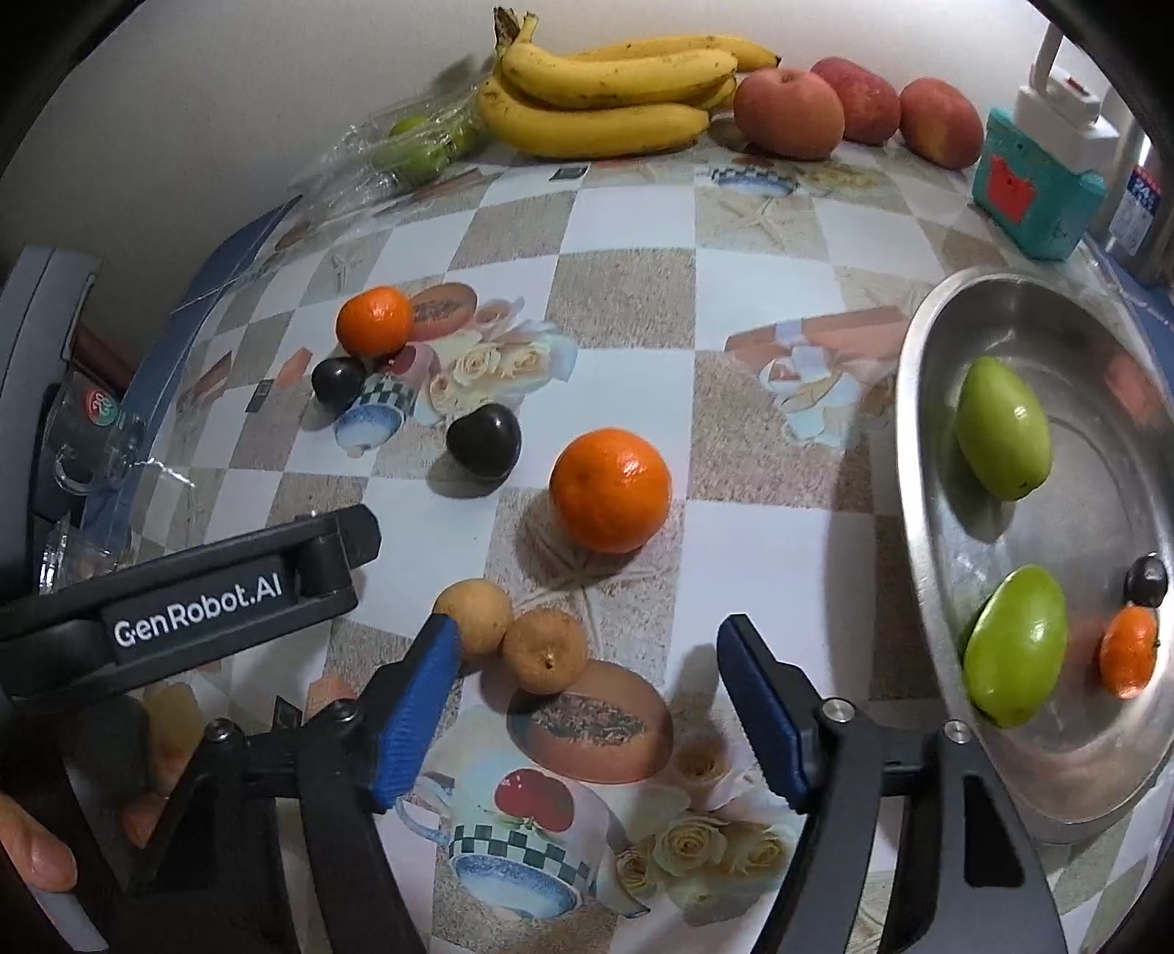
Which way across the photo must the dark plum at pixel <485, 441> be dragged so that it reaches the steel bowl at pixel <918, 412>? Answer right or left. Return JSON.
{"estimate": "right"}
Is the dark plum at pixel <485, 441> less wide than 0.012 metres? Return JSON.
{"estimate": false}
